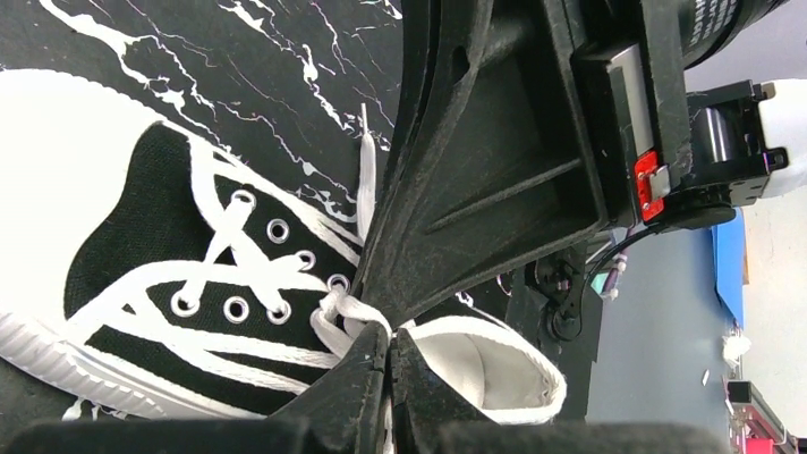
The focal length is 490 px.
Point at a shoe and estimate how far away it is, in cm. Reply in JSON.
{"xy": [128, 263], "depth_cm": 14.9}
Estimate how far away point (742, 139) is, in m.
0.31
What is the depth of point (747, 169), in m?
0.30
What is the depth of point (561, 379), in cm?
21.1
